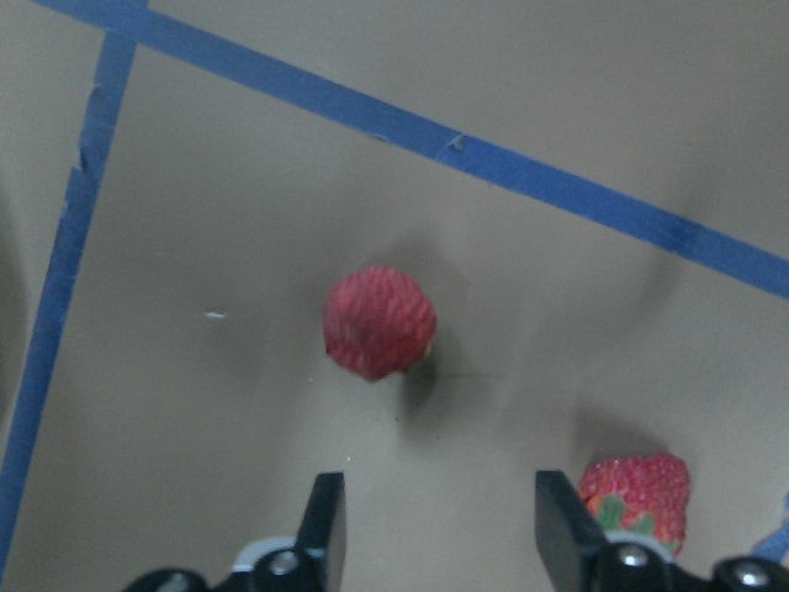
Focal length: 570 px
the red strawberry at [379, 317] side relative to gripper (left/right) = Left.
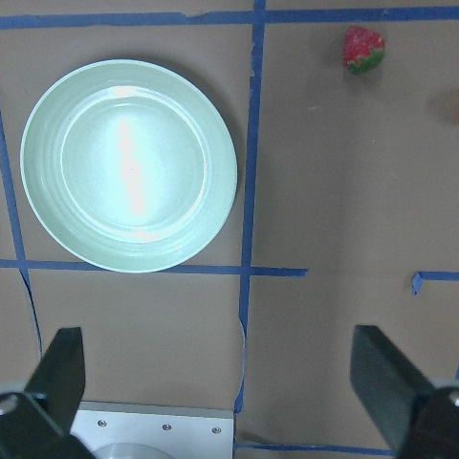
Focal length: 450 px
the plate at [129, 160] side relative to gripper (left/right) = Left.
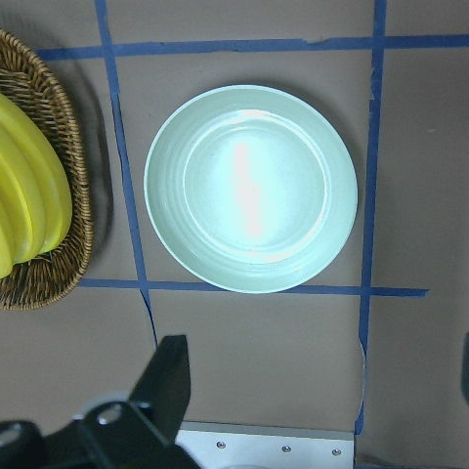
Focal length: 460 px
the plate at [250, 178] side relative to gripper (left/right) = Left.
